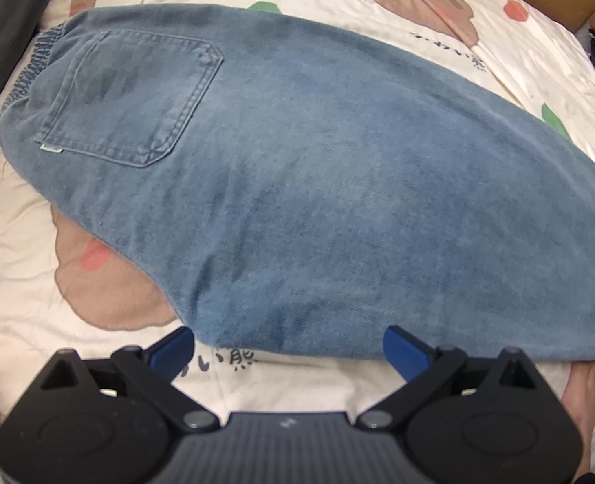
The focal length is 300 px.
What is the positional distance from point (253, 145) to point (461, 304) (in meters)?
0.189

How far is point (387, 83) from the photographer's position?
9.26 inches

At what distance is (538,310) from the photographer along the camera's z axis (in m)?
0.189

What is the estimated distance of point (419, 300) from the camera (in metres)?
0.189

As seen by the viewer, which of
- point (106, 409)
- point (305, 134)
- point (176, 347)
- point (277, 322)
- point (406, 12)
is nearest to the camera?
point (106, 409)

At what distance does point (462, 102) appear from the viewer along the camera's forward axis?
0.780 feet

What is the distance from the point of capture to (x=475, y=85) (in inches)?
9.86

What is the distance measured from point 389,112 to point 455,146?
0.206ft

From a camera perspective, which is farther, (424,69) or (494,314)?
(424,69)

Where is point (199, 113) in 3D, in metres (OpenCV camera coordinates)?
(-0.078, -0.103, 0.216)

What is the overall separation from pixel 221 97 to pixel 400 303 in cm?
20.8

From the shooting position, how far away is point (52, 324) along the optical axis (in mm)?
214

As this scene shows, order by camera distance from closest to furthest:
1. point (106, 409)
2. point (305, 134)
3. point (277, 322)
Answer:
1. point (106, 409)
2. point (277, 322)
3. point (305, 134)

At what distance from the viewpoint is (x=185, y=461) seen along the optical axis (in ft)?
0.138

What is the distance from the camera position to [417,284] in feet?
0.627

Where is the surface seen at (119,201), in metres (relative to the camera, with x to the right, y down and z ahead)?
(-0.135, -0.032, 0.199)

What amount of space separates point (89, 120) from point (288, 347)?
10.21 inches

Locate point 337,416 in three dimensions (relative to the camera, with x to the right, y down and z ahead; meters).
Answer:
(0.009, 0.039, 0.059)

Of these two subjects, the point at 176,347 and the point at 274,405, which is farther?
the point at 274,405

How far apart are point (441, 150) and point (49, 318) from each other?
394mm

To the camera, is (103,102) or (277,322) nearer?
(277,322)

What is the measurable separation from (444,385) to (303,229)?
13.9 cm

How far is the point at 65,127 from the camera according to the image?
20.4 cm
